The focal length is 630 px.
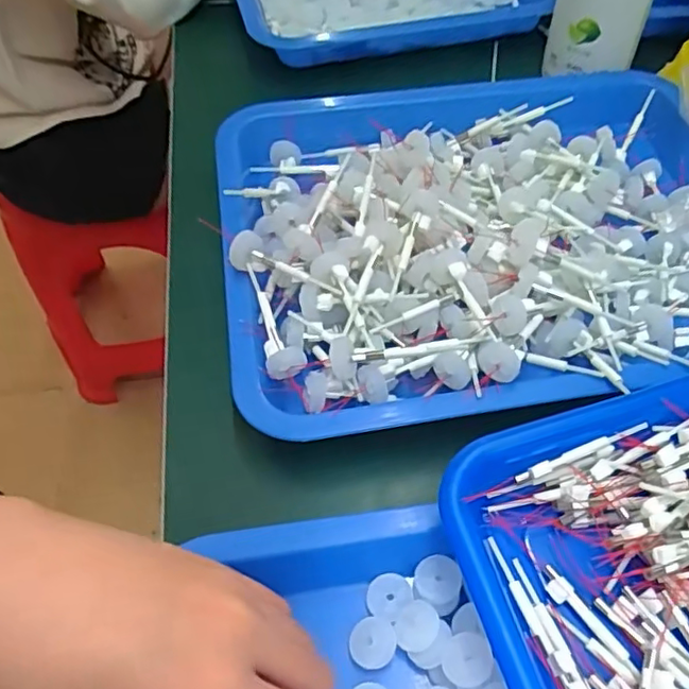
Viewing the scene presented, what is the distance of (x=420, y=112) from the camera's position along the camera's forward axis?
0.463 m

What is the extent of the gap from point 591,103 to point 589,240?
0.142 metres

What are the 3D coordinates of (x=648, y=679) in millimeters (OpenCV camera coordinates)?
(109, 121, 209)

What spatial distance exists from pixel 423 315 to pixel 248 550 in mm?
149

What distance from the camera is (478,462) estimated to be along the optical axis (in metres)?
0.256

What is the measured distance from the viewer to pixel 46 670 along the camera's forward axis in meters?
0.193

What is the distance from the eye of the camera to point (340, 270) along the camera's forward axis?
33.9 cm

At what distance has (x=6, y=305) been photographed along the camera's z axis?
1.400m

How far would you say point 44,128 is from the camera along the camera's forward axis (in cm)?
76.6

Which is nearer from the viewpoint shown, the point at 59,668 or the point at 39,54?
the point at 59,668

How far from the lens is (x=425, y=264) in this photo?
13.97 inches

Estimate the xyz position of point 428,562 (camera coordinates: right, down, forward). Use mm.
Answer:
(38, 99, 276)

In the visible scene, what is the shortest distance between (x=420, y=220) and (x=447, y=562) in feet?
0.602

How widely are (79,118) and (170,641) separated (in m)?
0.723

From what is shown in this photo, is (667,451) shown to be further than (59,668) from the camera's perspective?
Yes

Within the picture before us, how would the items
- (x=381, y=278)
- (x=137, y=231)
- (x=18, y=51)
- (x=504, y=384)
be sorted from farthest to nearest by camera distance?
(x=137, y=231), (x=18, y=51), (x=381, y=278), (x=504, y=384)

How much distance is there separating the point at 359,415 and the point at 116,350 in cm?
95.8

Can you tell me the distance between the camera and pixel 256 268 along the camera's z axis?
0.362 metres

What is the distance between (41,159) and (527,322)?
66.8 cm

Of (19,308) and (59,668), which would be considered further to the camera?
(19,308)

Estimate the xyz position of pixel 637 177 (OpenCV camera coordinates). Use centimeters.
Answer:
(19.3, -10.9, 41.0)

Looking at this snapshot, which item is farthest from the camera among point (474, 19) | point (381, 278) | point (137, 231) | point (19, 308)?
point (19, 308)

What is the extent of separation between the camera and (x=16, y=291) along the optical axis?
1399 mm
